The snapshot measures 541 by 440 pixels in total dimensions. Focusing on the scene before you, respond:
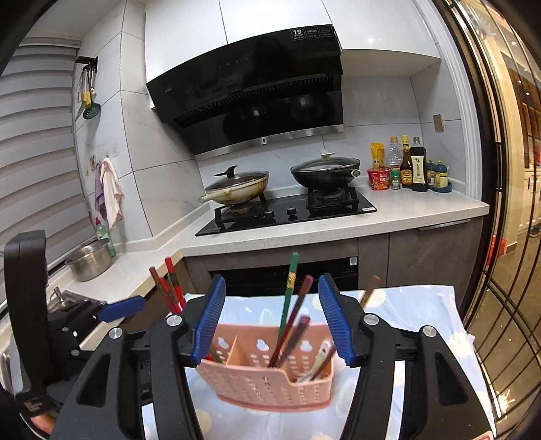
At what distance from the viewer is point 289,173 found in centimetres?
119.8

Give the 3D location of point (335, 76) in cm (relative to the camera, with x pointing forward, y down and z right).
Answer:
(70.2, -65.2, 27.3)

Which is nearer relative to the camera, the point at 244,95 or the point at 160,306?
the point at 160,306

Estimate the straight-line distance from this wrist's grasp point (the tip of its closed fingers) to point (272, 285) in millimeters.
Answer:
699

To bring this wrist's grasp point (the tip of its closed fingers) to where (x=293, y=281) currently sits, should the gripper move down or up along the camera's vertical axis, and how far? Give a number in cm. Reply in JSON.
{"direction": "down", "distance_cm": 2.1}

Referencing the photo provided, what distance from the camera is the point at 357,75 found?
0.896 m

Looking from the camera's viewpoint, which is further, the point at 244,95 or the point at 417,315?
the point at 244,95

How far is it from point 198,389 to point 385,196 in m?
0.987

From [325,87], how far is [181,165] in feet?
2.851

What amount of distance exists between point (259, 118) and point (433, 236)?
97.8 centimetres

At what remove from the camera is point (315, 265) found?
0.741 metres

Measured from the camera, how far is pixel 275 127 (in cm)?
103.0

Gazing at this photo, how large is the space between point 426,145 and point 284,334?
1.318 m

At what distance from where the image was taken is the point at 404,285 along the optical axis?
2.340 feet

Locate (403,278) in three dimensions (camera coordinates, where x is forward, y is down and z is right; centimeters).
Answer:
(70.2, 20.3, 52.7)

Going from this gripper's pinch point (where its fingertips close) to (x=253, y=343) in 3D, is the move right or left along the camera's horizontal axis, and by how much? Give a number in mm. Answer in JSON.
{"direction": "left", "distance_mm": 27}

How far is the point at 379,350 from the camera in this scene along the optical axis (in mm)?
60

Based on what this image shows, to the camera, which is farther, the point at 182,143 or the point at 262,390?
the point at 182,143

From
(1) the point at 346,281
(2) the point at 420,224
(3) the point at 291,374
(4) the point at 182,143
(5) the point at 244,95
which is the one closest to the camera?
(3) the point at 291,374

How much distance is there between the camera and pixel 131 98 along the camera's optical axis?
2.159 ft

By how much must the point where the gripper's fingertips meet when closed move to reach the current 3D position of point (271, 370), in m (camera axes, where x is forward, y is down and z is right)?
(0.044, 0.104, -0.002)

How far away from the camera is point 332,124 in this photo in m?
0.989

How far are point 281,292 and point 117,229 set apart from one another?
84.0cm

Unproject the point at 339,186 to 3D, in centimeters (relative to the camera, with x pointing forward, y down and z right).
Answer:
(86.8, -17.9, 29.5)

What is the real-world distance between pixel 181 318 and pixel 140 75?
3.850ft

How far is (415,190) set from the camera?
2.801 ft

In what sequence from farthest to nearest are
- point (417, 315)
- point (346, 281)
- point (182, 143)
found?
point (182, 143) > point (346, 281) > point (417, 315)
